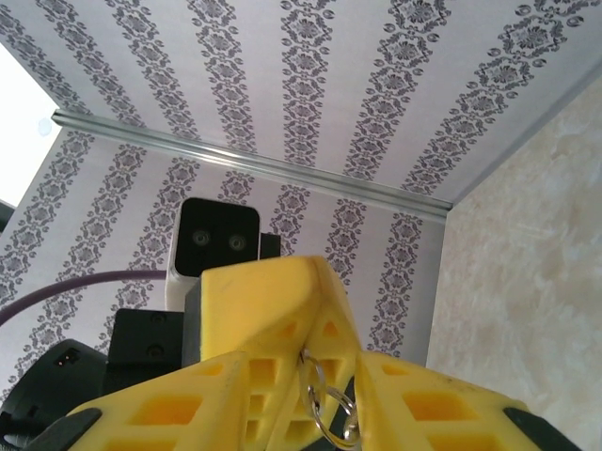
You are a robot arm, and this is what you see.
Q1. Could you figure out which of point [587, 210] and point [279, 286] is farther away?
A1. point [587, 210]

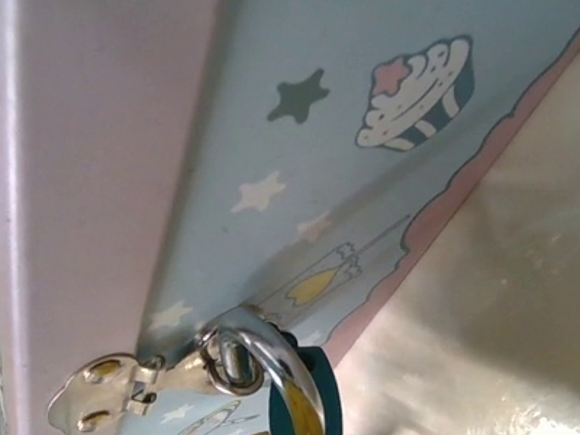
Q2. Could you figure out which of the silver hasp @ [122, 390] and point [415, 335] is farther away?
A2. point [415, 335]

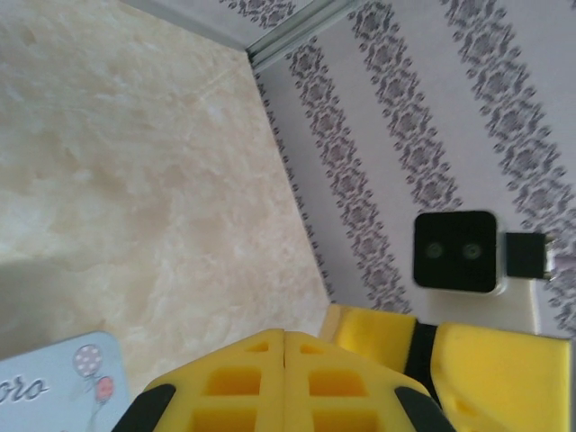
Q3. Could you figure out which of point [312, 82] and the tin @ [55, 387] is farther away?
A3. point [312, 82]

